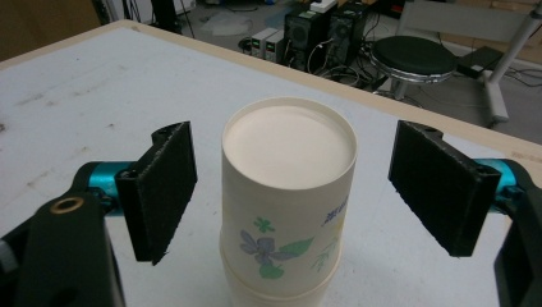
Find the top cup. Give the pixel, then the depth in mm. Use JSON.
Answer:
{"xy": [288, 192], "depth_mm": 96}

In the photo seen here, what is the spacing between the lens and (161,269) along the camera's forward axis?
25.4 cm

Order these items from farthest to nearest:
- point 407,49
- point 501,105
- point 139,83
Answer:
point 501,105
point 407,49
point 139,83

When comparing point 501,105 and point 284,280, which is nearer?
point 284,280

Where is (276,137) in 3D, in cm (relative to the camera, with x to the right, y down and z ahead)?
(0.3, -0.7, 12.0)

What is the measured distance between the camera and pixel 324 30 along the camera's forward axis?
1676 millimetres

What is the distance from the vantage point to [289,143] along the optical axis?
11.7 centimetres

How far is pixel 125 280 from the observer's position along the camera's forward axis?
0.807 feet

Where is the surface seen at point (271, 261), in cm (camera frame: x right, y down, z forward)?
(0.0, 4.7, 12.1)

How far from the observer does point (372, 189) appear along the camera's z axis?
323mm

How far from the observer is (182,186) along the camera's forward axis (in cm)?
9.6

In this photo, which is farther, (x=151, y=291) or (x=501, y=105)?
(x=501, y=105)

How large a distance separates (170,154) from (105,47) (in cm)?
61.9

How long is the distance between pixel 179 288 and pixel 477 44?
8.679 ft

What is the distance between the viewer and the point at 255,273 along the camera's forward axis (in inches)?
5.19

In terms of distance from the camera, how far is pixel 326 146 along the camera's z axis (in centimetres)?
11.6

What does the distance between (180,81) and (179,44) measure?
7.15 inches

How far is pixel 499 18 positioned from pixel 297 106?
194.1 centimetres
